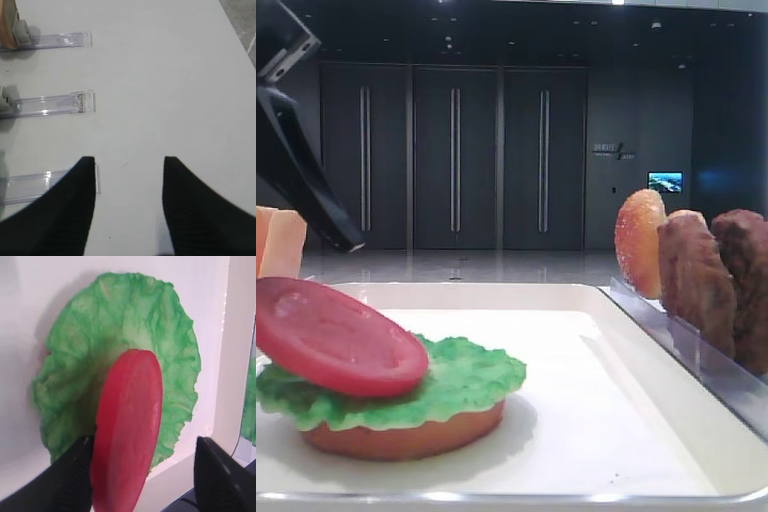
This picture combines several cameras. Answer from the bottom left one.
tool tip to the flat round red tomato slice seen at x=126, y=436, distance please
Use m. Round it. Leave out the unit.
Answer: 0.01
